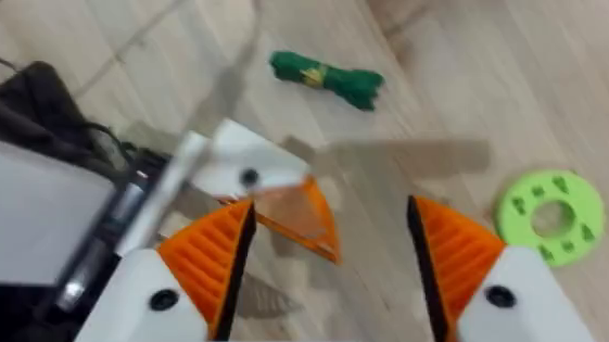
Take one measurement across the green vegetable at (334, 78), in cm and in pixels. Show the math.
True size ≈ 10.0 cm
Opposite edges: (269, 56), (377, 94)
Size in the image = √((377 − 269)² + (94 − 56)²) = 114 px
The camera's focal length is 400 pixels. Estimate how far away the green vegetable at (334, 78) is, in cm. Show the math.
Depth = focal length × true size / size in the image = 400 × 10.0 / 114 = 35.1 cm
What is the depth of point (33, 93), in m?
0.38
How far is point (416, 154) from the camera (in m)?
0.37
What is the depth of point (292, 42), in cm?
36.9
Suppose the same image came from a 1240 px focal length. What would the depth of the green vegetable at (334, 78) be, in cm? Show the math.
Depth = focal length × true size / size in the image = 1240 × 10.0 / 114 = 108.8 cm
